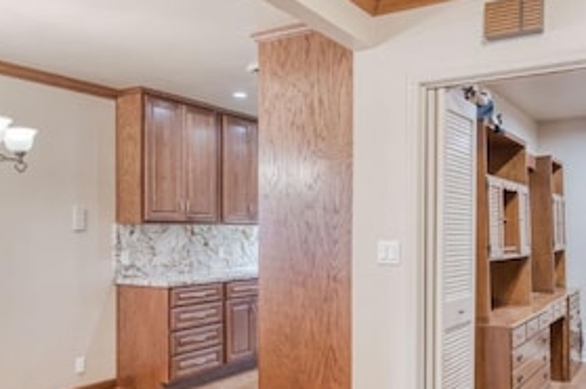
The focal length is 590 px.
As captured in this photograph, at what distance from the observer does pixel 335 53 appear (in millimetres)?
3123

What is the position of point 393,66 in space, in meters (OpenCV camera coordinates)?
(0.49, -0.60, 2.83)

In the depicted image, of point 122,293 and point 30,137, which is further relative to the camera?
point 122,293

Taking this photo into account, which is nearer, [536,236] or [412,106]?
[412,106]

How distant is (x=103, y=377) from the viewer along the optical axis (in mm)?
4838

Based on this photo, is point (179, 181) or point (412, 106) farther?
point (179, 181)

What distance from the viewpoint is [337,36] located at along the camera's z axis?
274 cm

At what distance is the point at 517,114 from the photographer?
5.04 metres

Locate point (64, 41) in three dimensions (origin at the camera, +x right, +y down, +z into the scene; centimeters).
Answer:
(-133, -89, 376)

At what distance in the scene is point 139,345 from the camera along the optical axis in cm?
482

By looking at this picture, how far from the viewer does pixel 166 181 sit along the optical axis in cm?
502

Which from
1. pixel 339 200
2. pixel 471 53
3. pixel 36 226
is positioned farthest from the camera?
pixel 36 226

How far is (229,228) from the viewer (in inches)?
242

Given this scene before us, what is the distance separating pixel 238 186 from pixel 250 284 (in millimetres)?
947

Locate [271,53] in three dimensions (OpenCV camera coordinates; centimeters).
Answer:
(-10, -77, 341)

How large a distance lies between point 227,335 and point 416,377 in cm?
271

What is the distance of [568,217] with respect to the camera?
5.47 meters

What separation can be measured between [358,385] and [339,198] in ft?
3.12

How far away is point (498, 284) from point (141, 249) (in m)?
2.93

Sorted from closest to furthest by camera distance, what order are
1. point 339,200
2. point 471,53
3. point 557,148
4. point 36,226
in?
point 471,53
point 339,200
point 36,226
point 557,148

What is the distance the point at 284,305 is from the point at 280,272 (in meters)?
0.19

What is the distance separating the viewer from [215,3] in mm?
3054

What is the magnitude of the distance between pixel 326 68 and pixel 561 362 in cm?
328
